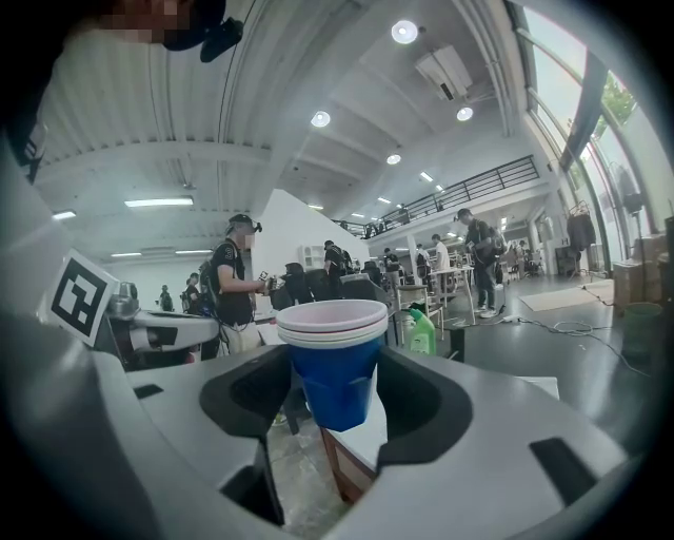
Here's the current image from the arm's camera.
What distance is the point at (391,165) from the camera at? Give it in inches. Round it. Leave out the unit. 237
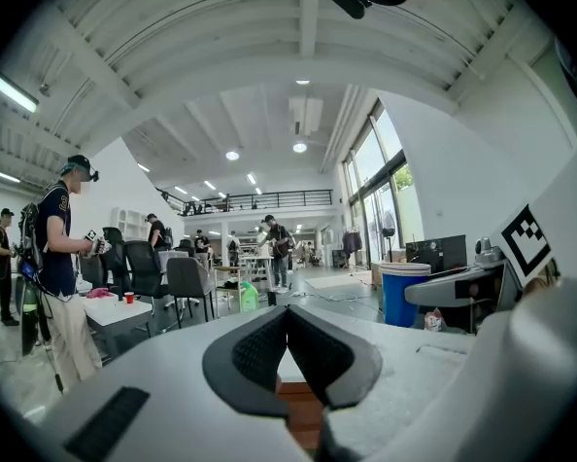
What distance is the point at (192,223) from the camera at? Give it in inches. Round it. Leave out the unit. 243
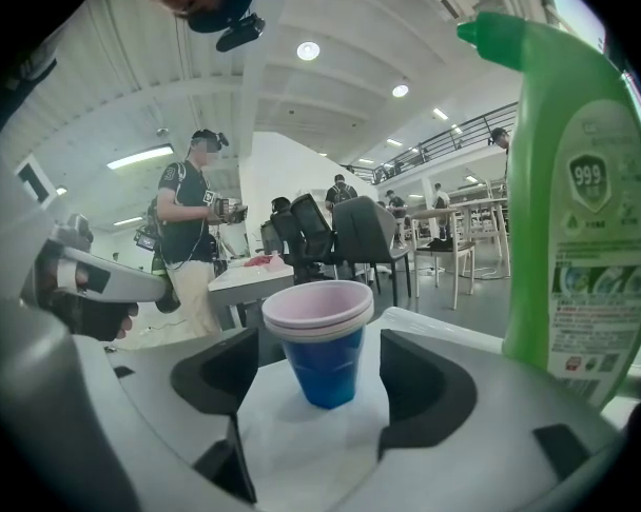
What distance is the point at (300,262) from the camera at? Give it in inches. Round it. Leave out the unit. 71
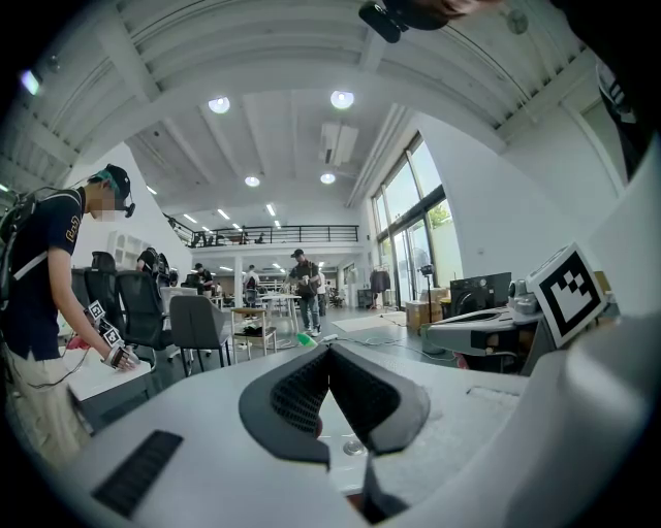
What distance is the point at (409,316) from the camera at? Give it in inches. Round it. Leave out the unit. 106
